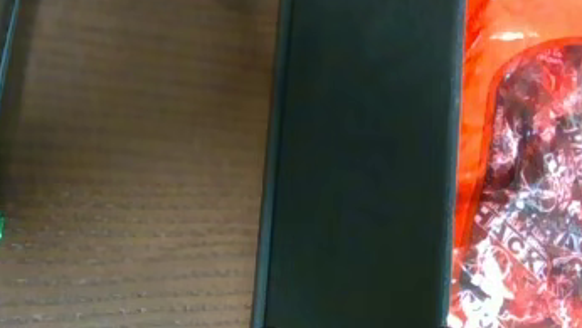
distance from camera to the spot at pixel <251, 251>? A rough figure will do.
7 in
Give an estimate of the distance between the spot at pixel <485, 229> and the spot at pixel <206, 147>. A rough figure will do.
3 in
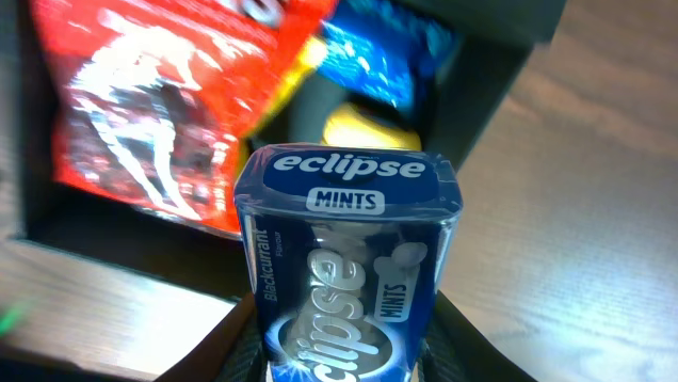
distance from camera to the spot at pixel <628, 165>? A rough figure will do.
9 in
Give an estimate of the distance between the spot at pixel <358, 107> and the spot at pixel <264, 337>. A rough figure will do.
6 in
